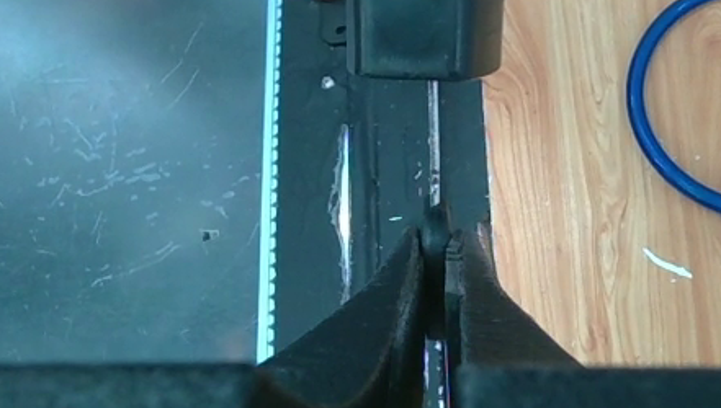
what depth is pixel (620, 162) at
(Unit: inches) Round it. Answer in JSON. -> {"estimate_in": 18}
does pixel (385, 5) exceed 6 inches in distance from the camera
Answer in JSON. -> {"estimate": false}
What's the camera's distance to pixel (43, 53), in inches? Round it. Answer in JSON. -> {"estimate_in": 25}
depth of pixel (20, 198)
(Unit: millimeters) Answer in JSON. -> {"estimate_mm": 611}
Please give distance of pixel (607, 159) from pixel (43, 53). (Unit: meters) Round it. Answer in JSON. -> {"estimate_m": 0.48}
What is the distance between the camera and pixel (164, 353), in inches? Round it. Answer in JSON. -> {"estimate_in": 21}
